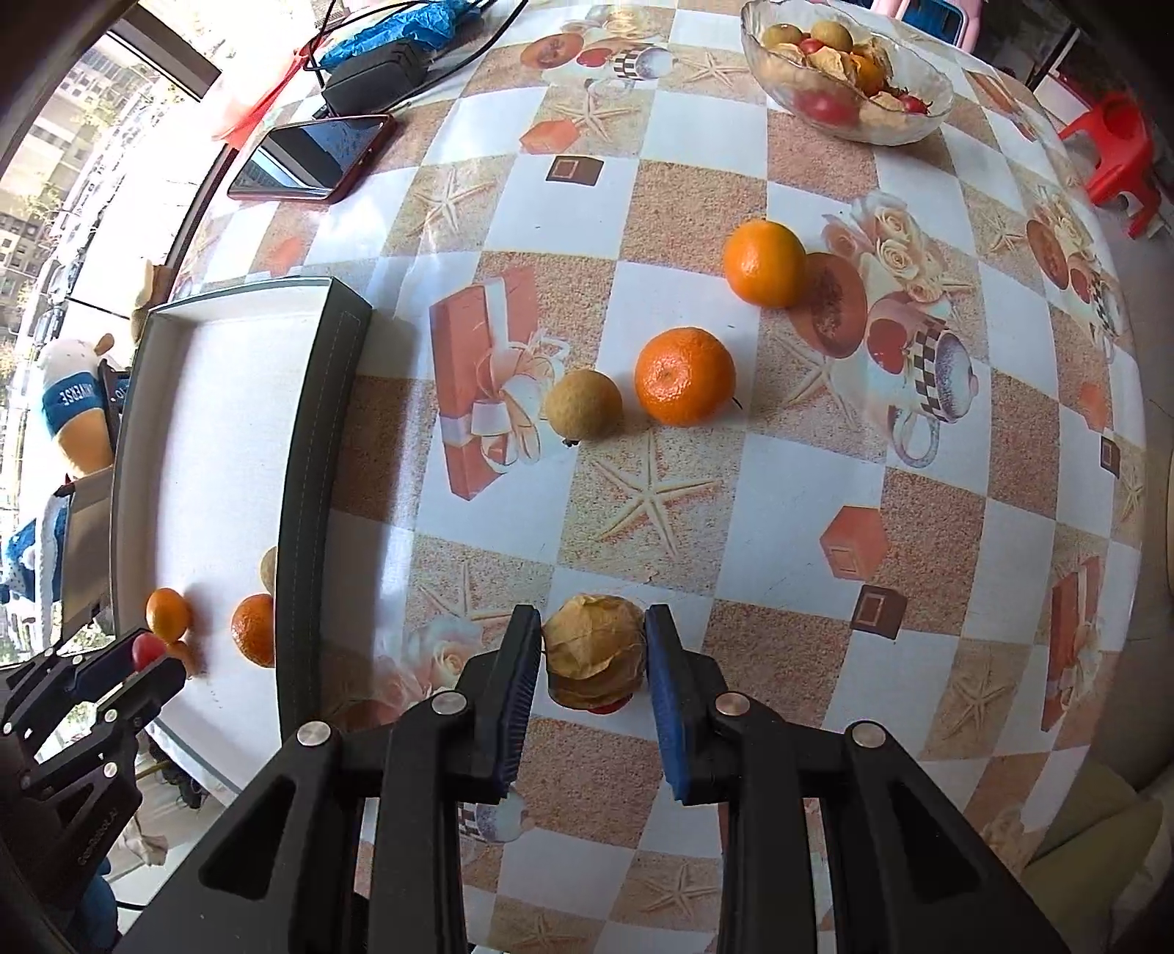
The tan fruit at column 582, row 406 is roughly 27 millimeters across.
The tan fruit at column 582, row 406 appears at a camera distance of 154 millimeters.
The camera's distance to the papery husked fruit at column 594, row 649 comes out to 106 millimeters.
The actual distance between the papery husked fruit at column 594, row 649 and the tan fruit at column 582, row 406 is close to 84 millimeters.
